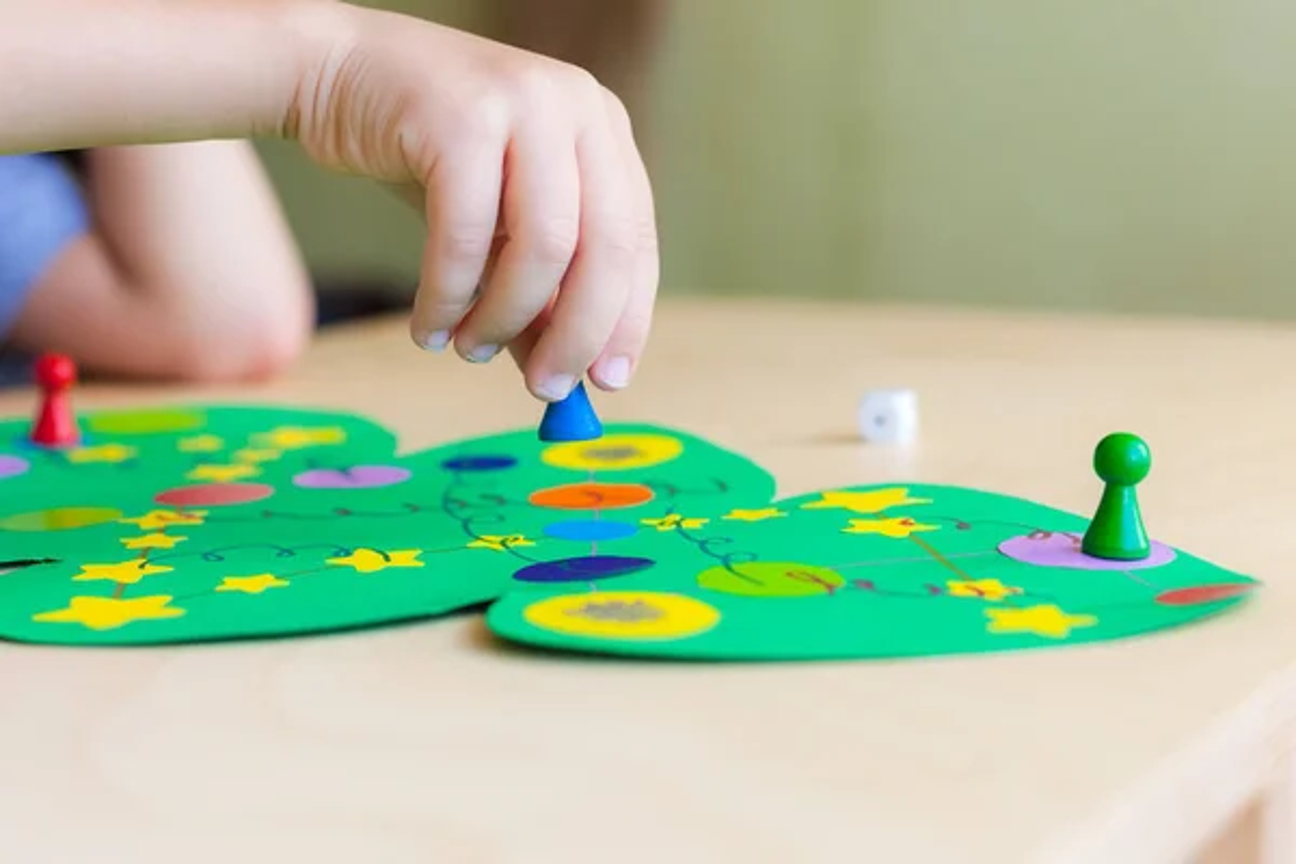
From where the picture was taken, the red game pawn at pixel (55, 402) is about 67.1 centimeters away.
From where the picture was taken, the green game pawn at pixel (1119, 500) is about 50.9 centimeters away.
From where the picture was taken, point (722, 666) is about 45.9 centimeters away.
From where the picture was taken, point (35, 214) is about 88.4 centimeters away.
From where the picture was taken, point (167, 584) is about 51.2 centimeters away.
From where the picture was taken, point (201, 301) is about 85.9 centimeters away.
